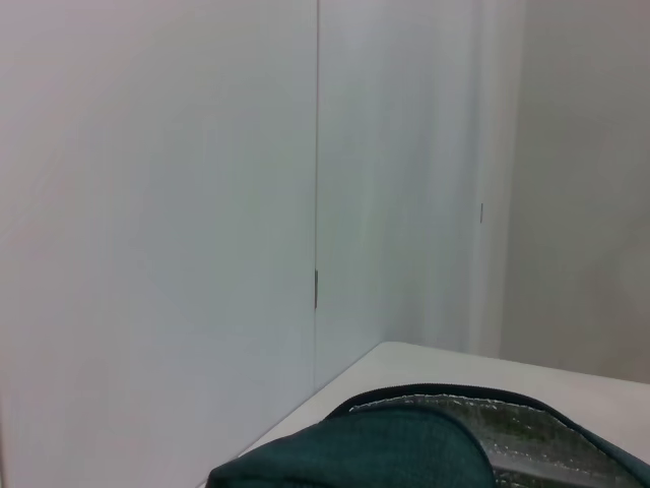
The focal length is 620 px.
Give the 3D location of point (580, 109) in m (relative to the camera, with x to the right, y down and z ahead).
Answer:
(0.687, -0.362, 1.639)

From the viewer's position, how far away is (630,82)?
5.178 feet

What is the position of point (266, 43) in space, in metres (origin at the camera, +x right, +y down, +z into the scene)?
(-0.045, -0.179, 0.545)

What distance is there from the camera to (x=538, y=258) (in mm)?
1752

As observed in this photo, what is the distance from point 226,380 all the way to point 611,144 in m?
1.42

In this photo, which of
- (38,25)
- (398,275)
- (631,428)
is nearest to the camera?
(38,25)

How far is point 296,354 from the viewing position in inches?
26.06

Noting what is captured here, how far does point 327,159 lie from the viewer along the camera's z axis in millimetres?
675

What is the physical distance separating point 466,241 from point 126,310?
97.4 cm

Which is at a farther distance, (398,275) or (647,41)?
(647,41)

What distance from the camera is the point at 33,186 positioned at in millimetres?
353

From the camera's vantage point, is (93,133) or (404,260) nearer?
(93,133)

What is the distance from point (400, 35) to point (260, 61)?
34.5 cm

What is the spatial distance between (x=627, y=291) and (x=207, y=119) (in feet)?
4.96

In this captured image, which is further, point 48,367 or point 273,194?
point 273,194

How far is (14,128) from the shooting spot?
0.34 m

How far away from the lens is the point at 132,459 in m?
0.45

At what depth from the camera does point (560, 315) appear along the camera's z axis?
1.76 meters

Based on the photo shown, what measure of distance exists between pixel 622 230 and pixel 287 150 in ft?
4.39

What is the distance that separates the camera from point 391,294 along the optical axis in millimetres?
913

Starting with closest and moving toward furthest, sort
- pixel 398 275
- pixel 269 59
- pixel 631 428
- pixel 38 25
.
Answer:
pixel 38 25 < pixel 269 59 < pixel 631 428 < pixel 398 275

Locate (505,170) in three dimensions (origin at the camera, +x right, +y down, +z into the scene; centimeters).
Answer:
(47.5, -19.6, 158.2)

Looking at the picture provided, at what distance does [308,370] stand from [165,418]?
24.1 cm
